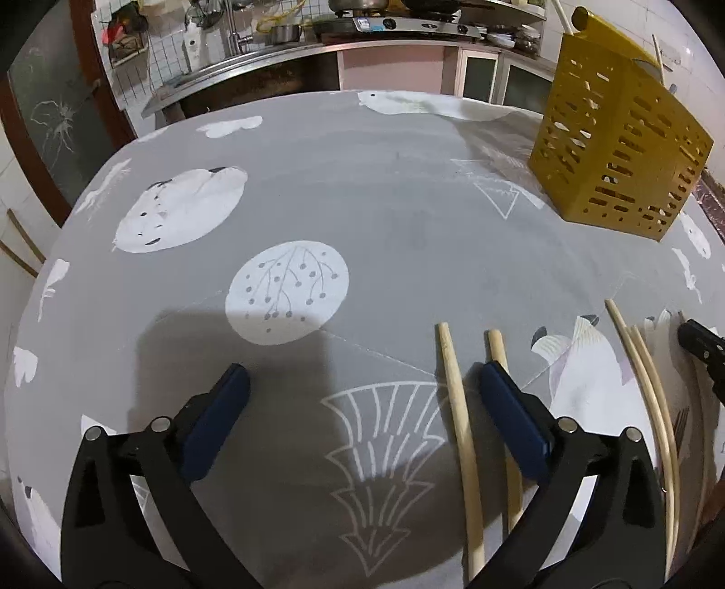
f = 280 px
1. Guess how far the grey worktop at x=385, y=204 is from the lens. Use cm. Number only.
16.0
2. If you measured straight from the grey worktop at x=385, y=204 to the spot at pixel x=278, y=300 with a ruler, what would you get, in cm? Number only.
8.3
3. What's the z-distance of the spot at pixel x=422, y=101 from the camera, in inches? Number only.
9.5
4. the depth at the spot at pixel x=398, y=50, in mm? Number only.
761
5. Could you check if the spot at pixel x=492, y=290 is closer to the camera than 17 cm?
Yes
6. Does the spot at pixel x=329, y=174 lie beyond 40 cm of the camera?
No
